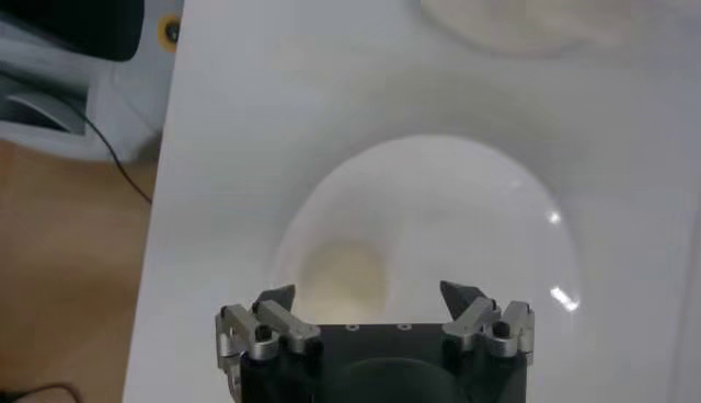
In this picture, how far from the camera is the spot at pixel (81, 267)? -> Roughly 93 centimetres
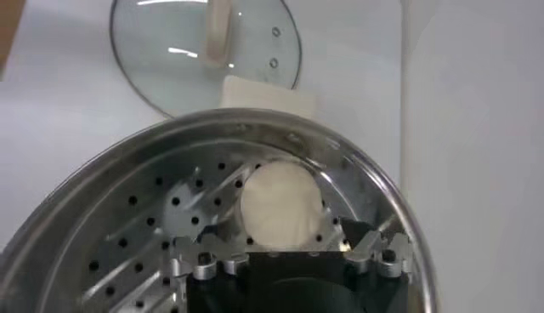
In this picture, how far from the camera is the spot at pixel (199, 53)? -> Roughly 43 centimetres
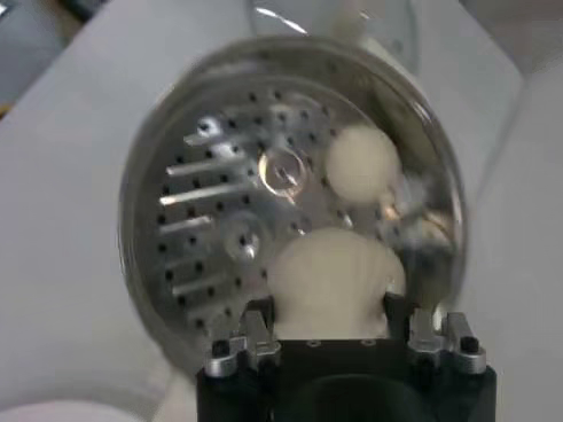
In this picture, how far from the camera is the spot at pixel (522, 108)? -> Roughly 68 centimetres
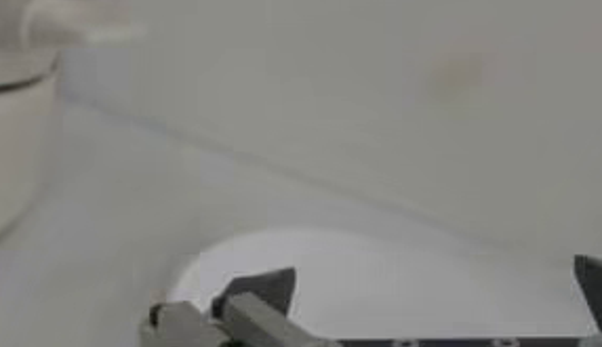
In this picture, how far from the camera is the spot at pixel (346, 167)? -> Roughly 68 centimetres
